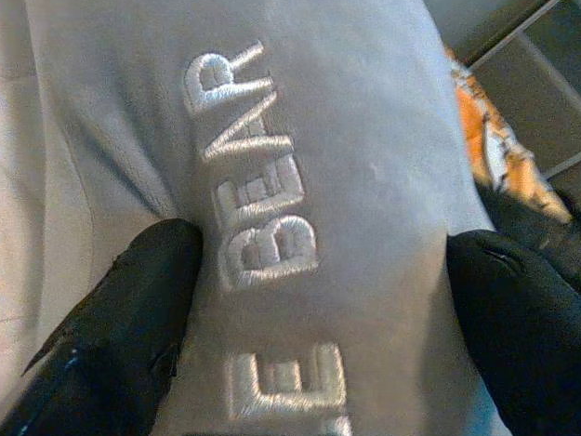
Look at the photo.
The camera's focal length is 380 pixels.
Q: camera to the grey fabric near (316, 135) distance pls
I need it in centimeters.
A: 9.1cm
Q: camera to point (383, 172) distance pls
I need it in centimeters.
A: 9.2cm
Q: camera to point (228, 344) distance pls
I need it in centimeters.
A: 8.1cm
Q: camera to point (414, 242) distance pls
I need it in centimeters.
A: 8.7cm
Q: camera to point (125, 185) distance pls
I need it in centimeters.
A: 10.8cm
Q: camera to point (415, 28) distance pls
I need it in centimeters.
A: 11.7cm
